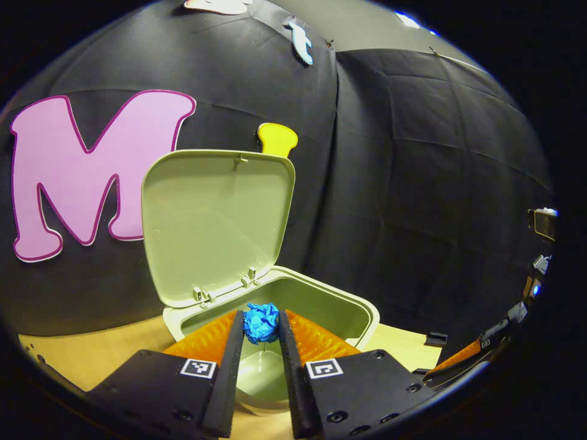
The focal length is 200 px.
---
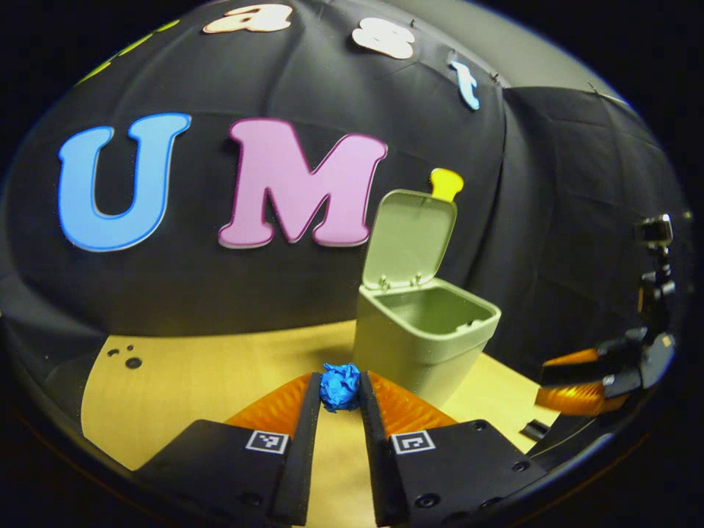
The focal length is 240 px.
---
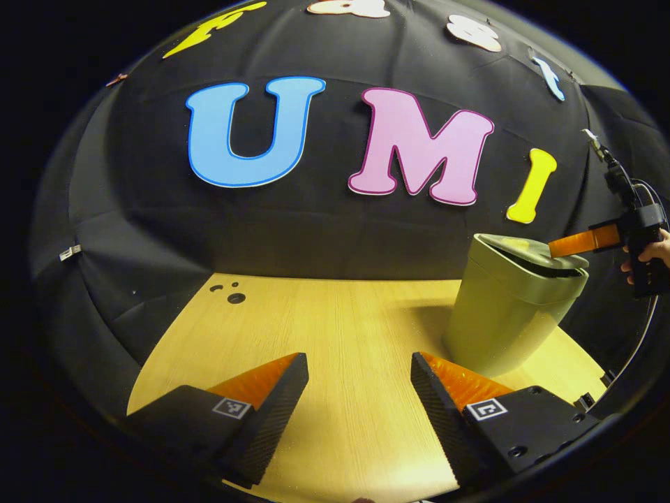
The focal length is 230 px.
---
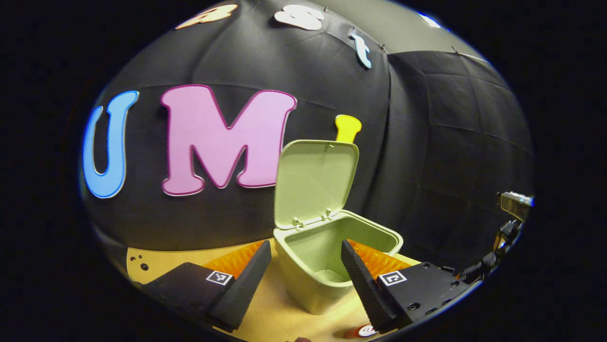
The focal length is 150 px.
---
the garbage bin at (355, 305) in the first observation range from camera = 23 cm.
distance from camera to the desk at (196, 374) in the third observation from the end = 39 cm.
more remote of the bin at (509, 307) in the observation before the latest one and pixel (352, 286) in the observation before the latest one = Pixel (352, 286) in the observation before the latest one.
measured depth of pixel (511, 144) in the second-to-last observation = 41 cm.
